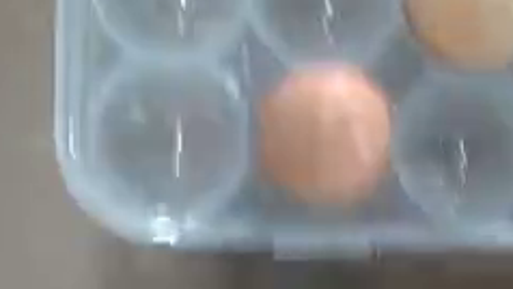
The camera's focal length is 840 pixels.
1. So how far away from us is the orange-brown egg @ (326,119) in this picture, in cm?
24.0 cm from the camera.
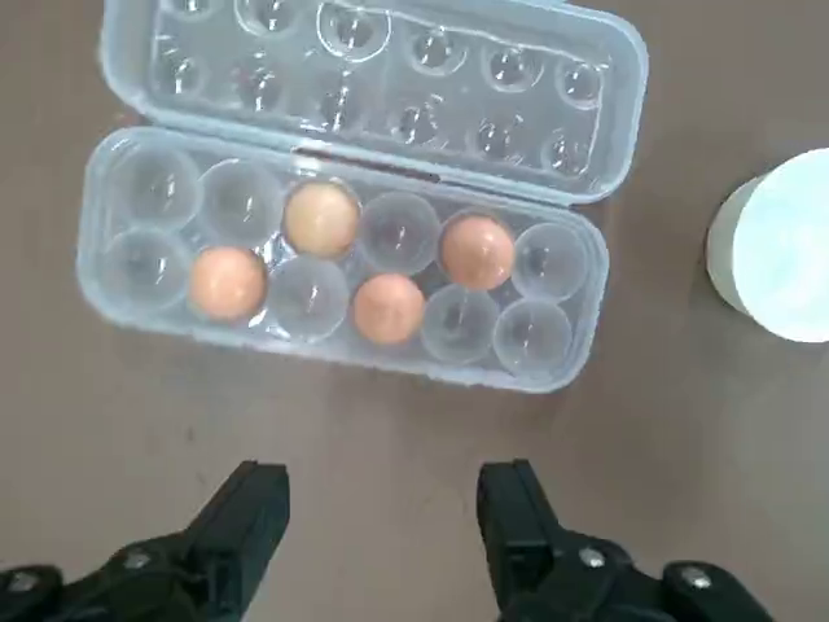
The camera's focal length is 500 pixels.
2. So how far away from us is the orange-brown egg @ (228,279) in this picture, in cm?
27.5 cm from the camera.
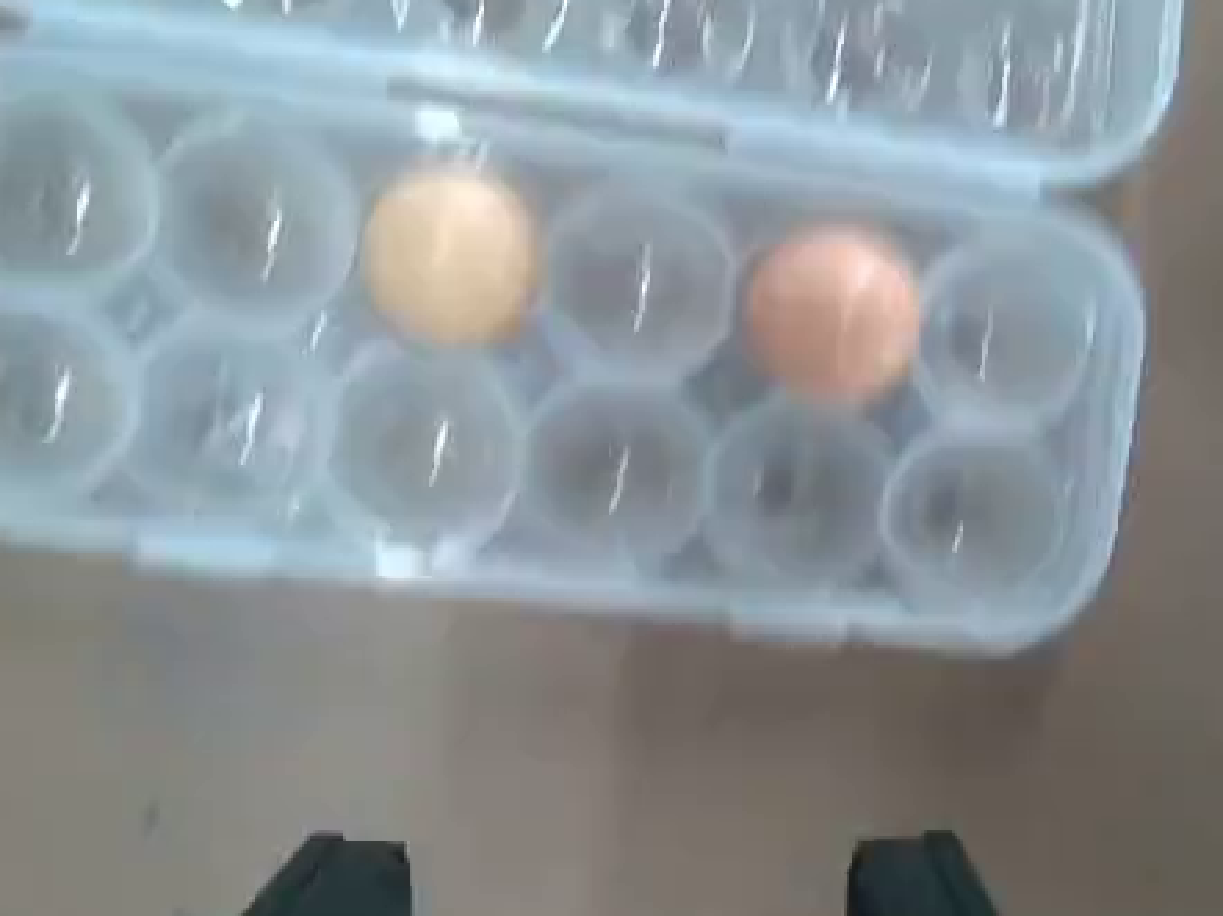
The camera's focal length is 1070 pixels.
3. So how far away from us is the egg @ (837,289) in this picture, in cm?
25.2 cm from the camera.
